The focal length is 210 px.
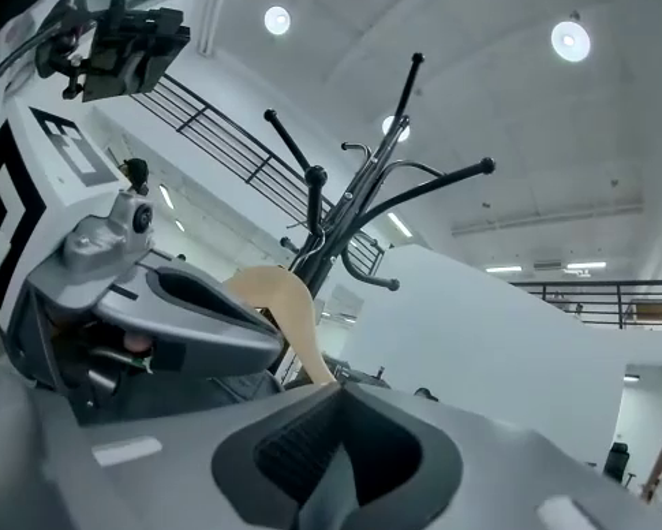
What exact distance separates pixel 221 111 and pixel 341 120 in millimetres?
2223

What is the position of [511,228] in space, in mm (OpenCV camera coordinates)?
(4238, -951, 3850)

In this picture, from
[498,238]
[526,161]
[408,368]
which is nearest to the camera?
[408,368]

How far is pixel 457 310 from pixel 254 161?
3.915 metres

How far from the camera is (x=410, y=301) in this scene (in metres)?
2.991

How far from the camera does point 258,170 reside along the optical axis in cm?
332.1

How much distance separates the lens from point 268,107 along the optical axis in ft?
11.051

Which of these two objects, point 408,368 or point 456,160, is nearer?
point 408,368

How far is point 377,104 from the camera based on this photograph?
336.0cm

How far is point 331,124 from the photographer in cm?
377.6

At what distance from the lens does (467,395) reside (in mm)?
1629

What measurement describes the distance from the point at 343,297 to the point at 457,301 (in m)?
1.953

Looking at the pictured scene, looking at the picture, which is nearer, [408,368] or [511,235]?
[408,368]

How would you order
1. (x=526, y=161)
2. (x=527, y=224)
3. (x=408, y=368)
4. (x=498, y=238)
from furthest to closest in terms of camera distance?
1. (x=498, y=238)
2. (x=527, y=224)
3. (x=526, y=161)
4. (x=408, y=368)

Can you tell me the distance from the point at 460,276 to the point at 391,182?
2.719 m

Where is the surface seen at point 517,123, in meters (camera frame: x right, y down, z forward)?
(3.175, -2.590, 2.408)

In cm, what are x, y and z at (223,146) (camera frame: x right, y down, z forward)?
(-182.3, -198.5, 308.0)

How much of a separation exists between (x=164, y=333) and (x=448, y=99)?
449.1 cm

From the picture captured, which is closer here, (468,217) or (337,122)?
(337,122)

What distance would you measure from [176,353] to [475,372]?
2.553 metres

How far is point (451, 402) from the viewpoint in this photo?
170.4 cm

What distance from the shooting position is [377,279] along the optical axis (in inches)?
12.85

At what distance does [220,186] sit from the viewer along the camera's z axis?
9.966 feet
